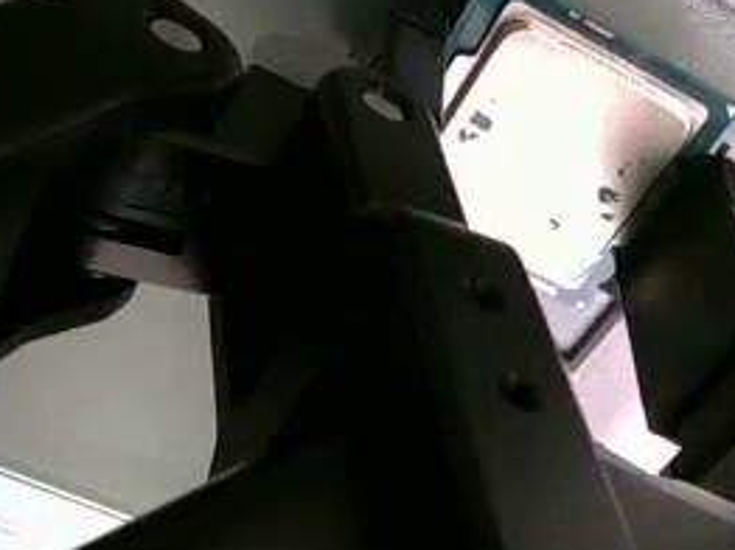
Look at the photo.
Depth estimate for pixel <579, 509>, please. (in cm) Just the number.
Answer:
7.7
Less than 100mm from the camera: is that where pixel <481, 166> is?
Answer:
nope
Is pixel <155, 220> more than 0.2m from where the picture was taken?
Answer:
nope
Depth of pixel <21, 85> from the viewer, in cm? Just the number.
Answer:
9.5
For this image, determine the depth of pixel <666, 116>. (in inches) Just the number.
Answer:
5.5
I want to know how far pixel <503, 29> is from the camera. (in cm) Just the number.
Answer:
13.4
